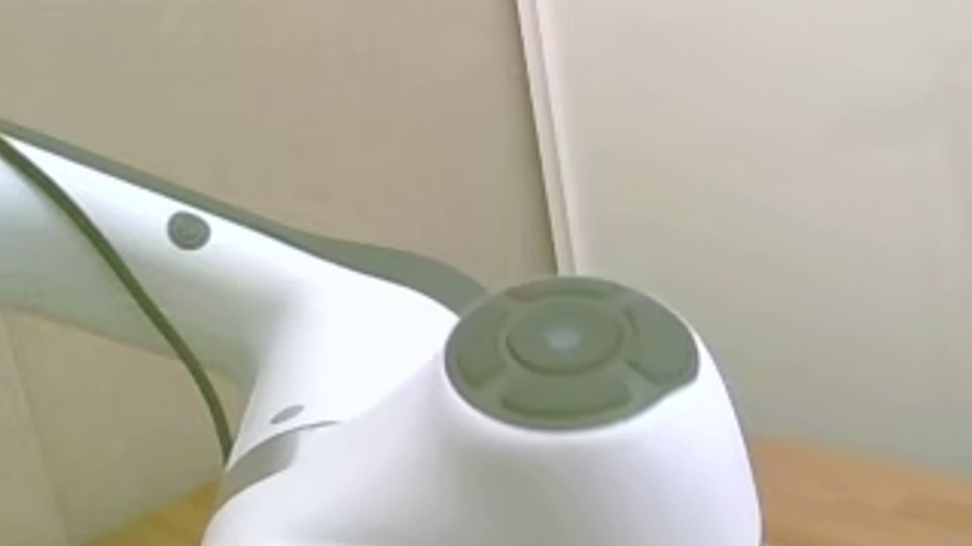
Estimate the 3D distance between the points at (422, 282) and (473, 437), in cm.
12.7
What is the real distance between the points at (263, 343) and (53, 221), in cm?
8.2
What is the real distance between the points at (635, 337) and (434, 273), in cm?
13.5
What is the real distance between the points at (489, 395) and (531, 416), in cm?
1.4
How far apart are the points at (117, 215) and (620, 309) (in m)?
0.178
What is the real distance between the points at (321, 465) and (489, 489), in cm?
5.6
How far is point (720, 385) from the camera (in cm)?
34.6
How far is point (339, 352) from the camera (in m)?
0.401
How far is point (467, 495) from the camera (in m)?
0.327
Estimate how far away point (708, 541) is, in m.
0.342
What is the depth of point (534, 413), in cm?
31.3
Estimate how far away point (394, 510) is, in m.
0.332
